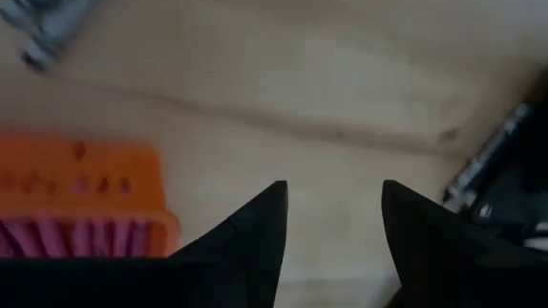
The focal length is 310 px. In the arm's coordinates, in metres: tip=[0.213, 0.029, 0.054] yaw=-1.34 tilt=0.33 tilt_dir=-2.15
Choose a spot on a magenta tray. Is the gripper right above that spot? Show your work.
Magenta tray: at (81, 239)
Going straight down, the gripper lands at: (302, 108)
Error right in the picture ≈ -0.110 m
Error up in the picture ≈ -0.042 m
Picture right, in the arm's axes = (cos(yaw), sin(yaw)) = (cos(-1.34), sin(-1.34)) = (0.229, -0.973)
Picture up, in the arm's axes = (-sin(yaw), cos(yaw)) = (0.973, 0.229)
Move = error right × picture right + error up × picture up = -0.110 × (0.229, -0.973) + (-0.042) × (0.973, 0.229) = (-0.066, 0.097) m
Goal = tip + move = (0.213, 0.029) + (-0.066, 0.097) = (0.147, 0.126) m
Distance to move = √((-0.066)² + 0.097²) = 0.117 m
Lined up (within 0.02 m)? 0.117 ≥ 0.02, so no
